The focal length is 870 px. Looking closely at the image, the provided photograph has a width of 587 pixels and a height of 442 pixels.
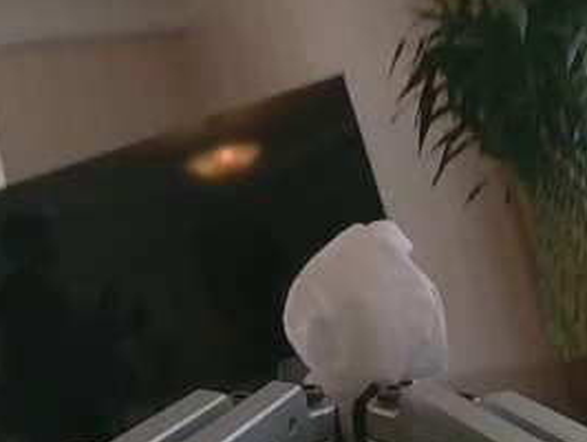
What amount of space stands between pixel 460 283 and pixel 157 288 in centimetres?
106.7

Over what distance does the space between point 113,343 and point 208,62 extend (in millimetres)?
1329

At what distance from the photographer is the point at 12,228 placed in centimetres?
282.5

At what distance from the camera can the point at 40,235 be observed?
2.812m

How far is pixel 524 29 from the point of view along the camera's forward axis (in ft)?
6.571

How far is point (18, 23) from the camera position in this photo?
10.813 feet

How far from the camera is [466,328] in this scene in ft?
10.011

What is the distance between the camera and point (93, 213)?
2795 millimetres

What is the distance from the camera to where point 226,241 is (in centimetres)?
272.8

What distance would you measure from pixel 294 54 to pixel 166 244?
0.810 m

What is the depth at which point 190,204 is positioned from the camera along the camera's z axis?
9.029ft

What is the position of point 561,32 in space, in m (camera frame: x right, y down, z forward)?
(0.673, -0.475, 2.142)

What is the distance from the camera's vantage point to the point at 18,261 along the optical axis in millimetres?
2812

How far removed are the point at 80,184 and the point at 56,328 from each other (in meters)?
0.465

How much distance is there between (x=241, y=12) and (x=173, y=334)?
1270mm

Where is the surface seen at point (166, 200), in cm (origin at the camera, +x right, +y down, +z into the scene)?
(-40.3, -6.9, 276.4)

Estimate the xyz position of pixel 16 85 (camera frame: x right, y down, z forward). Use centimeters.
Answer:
(-109.2, -53.8, 339.1)
